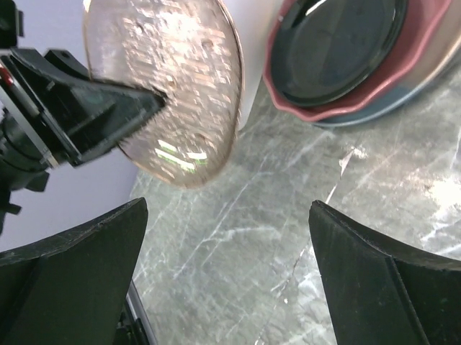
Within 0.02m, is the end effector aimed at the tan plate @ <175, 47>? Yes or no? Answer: No
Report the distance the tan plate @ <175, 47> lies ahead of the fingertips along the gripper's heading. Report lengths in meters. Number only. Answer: 0.106
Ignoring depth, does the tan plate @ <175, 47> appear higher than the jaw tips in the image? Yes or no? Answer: Yes
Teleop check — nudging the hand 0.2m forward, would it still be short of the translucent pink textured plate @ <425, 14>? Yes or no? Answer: No
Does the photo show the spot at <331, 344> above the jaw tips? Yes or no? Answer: No
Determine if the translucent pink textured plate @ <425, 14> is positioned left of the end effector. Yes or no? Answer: No
